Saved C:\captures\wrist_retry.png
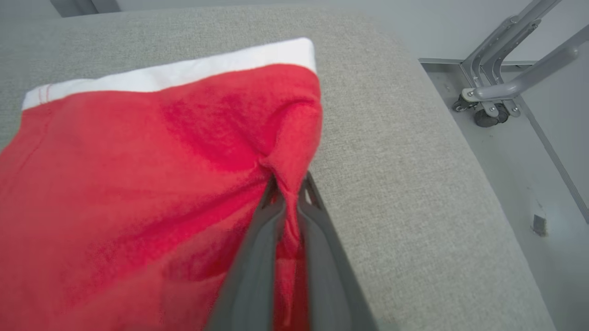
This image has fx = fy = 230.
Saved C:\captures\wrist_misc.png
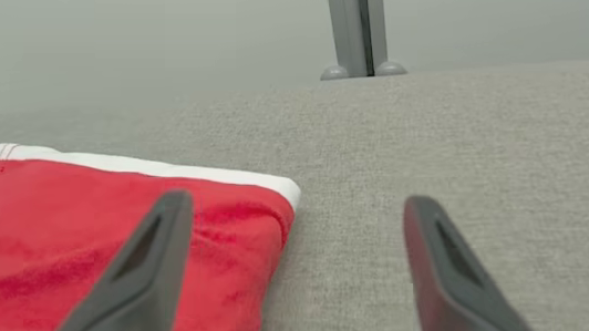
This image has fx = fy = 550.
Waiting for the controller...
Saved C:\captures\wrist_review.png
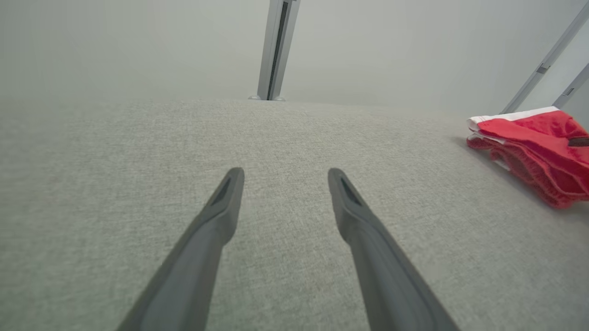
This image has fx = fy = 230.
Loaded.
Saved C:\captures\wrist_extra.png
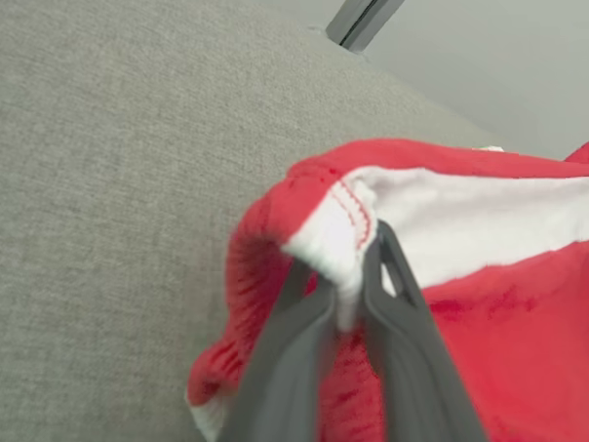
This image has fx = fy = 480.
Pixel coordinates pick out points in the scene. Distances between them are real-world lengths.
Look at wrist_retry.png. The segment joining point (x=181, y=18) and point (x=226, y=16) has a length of 39mm.
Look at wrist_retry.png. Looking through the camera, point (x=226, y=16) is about 199mm away.
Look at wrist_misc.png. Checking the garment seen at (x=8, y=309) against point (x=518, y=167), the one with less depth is the garment seen at (x=8, y=309).
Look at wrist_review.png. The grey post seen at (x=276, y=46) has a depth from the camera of 541mm.
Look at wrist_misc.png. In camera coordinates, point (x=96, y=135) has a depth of 376mm.
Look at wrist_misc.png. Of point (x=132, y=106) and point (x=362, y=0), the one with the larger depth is point (x=362, y=0).
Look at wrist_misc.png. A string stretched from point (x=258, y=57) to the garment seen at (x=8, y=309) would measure 562mm.
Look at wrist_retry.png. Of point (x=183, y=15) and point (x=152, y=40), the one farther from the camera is point (x=183, y=15).
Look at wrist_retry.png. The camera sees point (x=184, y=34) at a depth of 179mm.
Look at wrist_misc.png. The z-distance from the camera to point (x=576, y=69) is 345mm.
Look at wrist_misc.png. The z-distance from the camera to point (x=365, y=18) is 666mm.
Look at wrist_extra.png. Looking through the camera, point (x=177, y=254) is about 157mm away.
